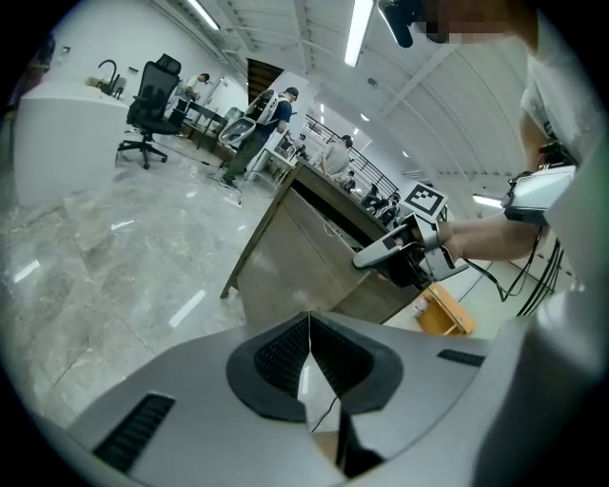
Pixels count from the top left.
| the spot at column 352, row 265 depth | 0.253 metres |
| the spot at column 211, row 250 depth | 0.872 metres |
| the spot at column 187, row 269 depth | 0.655 metres |
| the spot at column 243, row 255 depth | 0.564 metres |
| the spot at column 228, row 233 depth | 1.127 metres |
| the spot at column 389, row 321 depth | 1.732 metres |
